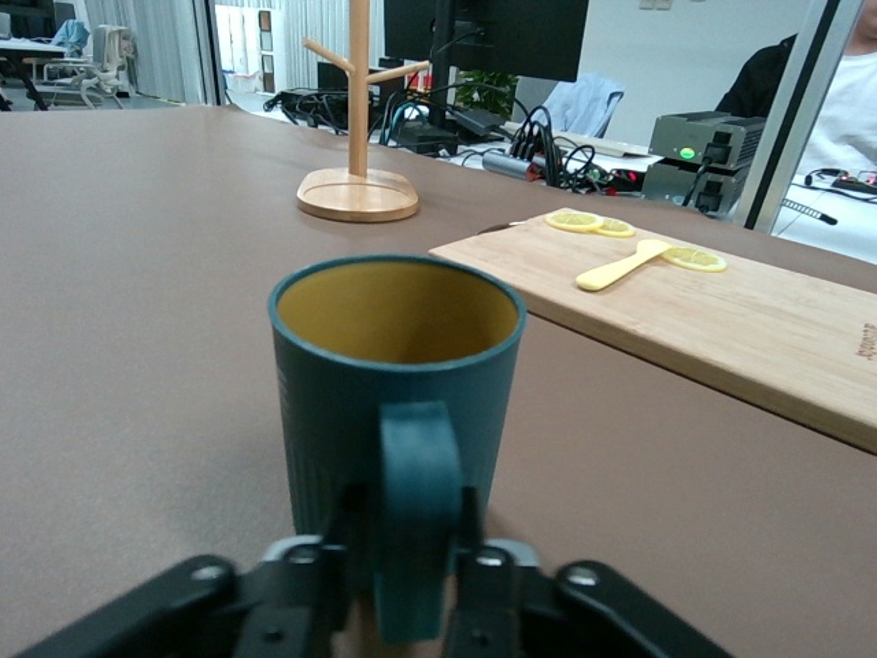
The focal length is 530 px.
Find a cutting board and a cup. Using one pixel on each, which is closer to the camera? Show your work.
Cutting board: pixel (781, 339), depth ≈ 35.5 cm
Cup: pixel (398, 346), depth ≈ 21.1 cm
Comparison: 21.1 < 35.5
Answer: cup
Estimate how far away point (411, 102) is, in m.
1.127
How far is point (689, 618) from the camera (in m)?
0.186
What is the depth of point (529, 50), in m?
1.089
